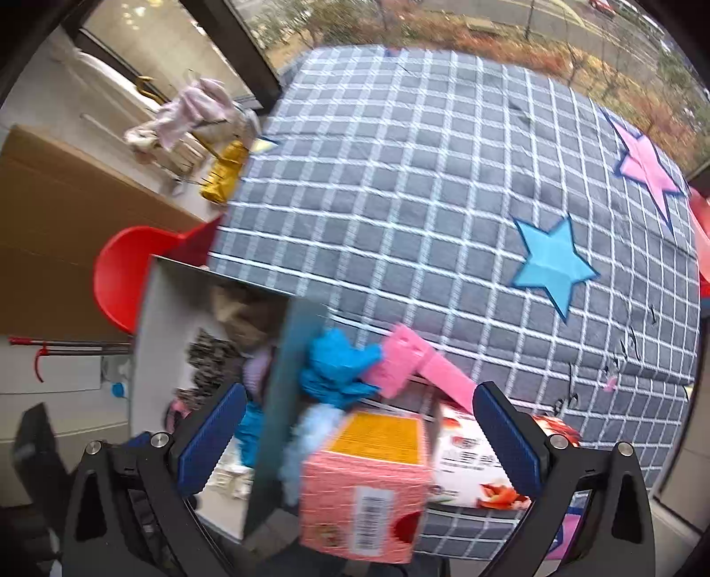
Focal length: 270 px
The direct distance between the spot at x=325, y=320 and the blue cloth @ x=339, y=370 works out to 7.2 centimeters.
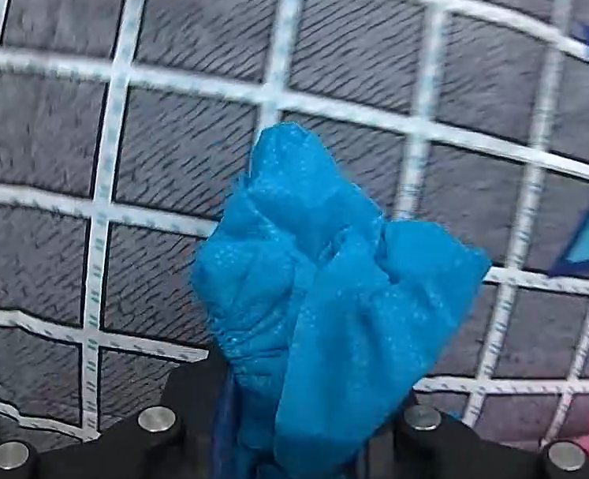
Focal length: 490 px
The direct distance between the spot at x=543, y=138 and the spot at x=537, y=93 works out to 1.3 centimeters.
